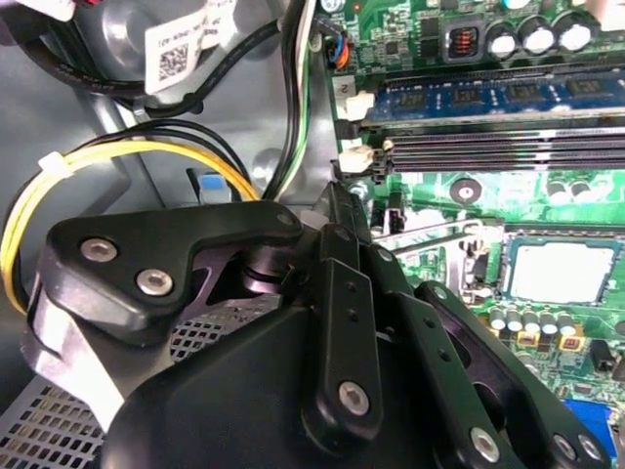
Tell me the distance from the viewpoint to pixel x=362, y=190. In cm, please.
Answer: 16.3
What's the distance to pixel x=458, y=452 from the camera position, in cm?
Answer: 6.1
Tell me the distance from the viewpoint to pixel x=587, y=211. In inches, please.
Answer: 5.7
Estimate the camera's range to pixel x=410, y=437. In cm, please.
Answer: 6.9
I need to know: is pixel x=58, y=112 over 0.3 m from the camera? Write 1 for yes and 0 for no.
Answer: 0
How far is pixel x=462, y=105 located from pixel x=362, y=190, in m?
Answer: 0.061
